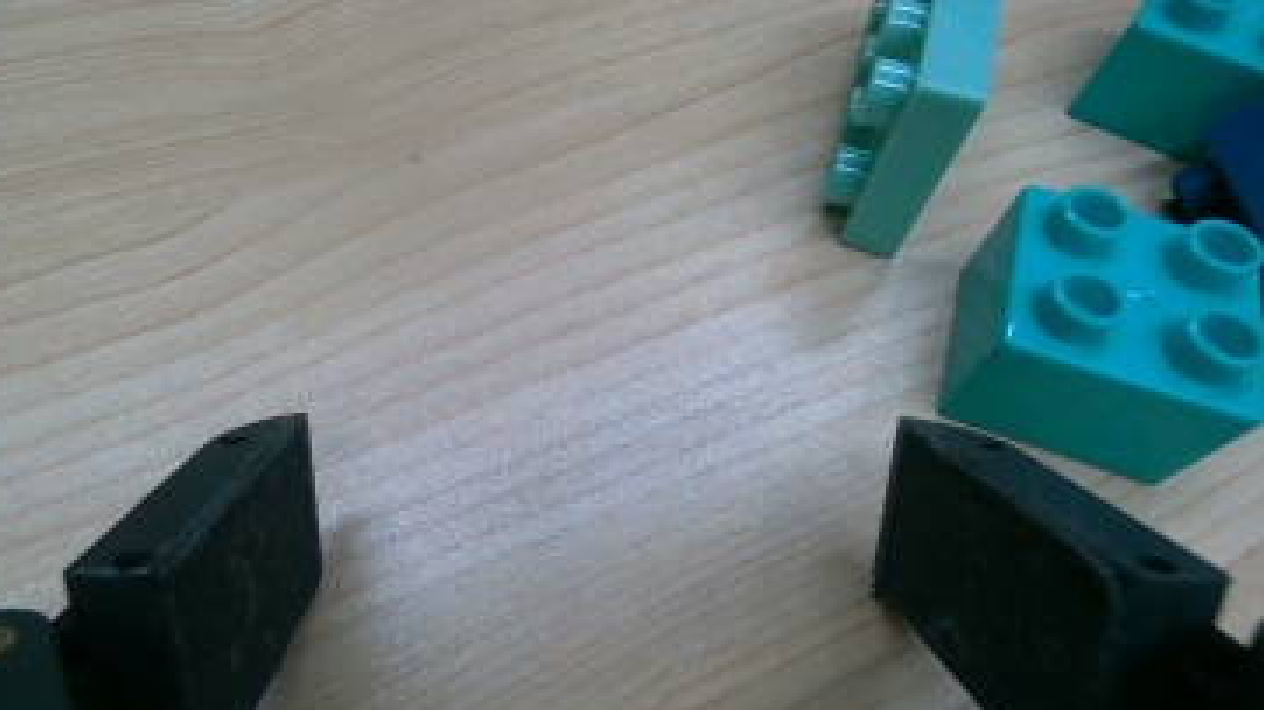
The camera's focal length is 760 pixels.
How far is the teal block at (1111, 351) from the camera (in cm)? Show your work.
Physical size ≈ 3.6 cm
Edge pixels: (1084, 459), (1147, 215)
Size in pixels = √((1147 − 1084)² + (459 − 215)²) = 252 px
Depth = focal length × physical size / size in pixels = 760 × 3.6 / 252 = 10.9 cm
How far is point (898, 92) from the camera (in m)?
0.110
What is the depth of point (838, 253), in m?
0.131
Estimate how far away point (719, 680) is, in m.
0.097
